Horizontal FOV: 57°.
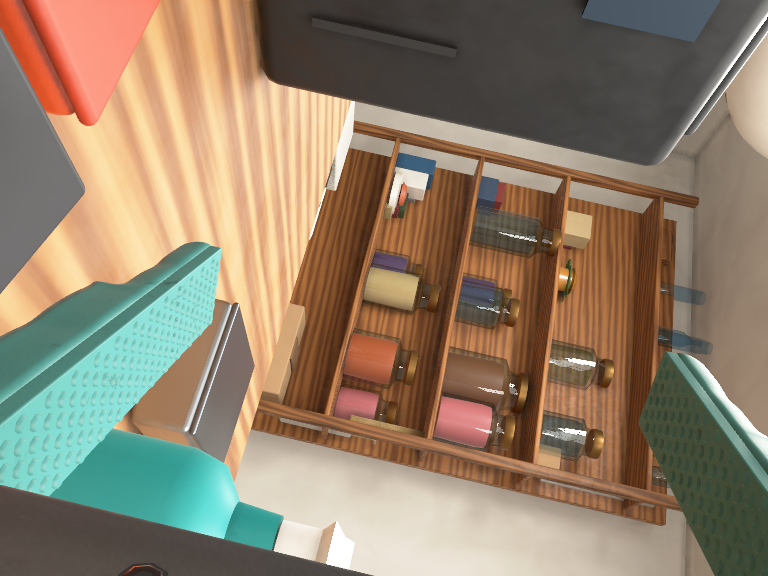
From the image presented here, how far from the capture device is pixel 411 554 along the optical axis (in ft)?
13.094

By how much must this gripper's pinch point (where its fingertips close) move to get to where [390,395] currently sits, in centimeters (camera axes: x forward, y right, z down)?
(398.2, 2.4, 61.8)

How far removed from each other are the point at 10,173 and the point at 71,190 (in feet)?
0.108

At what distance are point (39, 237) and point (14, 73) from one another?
0.207 ft

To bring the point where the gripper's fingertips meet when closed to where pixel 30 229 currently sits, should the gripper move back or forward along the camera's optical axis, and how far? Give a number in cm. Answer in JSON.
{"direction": "forward", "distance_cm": 3.1}

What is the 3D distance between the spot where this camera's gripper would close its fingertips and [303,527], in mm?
214

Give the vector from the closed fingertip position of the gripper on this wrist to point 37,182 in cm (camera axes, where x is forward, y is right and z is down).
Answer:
(2.4, -12.7, -4.8)

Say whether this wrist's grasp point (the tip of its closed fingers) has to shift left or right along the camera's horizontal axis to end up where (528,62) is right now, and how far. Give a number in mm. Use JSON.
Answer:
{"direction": "right", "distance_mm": 113}

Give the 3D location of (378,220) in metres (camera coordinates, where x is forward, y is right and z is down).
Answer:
(4.337, -0.033, -0.411)

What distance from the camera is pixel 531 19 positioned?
0.584m

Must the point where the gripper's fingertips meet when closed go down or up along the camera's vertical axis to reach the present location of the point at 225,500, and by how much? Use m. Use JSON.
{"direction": "down", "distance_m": 0.097}

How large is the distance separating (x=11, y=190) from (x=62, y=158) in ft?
0.074

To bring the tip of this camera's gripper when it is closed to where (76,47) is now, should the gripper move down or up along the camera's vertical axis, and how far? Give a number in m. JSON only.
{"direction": "up", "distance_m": 0.100}

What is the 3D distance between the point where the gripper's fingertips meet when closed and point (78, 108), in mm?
169

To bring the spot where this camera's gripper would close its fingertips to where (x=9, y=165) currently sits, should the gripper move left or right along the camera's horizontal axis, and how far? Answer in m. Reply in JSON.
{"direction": "left", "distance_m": 0.128}

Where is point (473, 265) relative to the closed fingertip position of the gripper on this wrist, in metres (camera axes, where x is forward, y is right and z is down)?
(4.409, 0.566, -0.160)

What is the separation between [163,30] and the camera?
0.467 m

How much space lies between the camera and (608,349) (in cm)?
442.8

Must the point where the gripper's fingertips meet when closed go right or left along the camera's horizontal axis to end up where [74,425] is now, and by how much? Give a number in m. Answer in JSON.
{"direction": "left", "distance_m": 0.070}

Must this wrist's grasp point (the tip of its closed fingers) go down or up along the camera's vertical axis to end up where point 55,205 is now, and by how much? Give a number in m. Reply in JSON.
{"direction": "up", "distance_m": 0.042}
